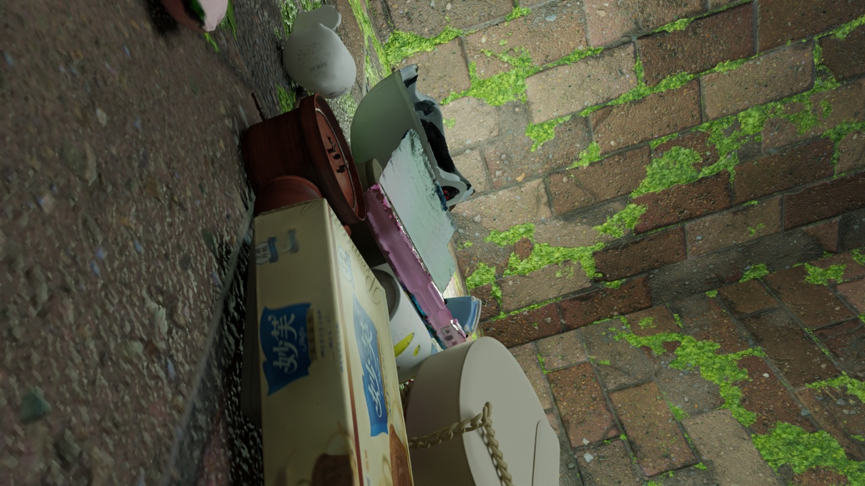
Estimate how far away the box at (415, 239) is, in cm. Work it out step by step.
Opposite edges: (394, 148), (460, 343)
Actual size ≈ 23.0 cm
Size in the image = √((460 − 394)² + (343 − 148)²) = 206 px
Focal length ≈ 620 px
Distance = focal length × actual size / size in the image = 620 × 23.0 / 206 = 69.2 cm
